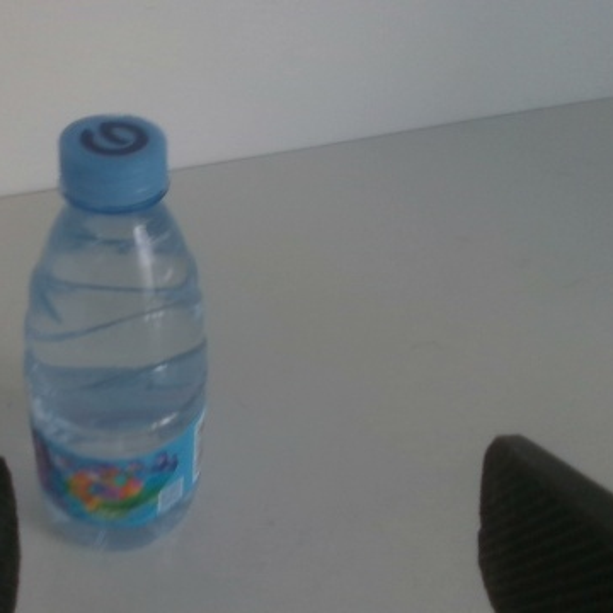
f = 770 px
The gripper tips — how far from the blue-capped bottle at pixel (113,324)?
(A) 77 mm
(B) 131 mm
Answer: B
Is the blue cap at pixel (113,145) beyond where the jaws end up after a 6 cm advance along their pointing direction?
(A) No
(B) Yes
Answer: B
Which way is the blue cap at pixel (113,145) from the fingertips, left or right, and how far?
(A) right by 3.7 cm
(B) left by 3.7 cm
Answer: B
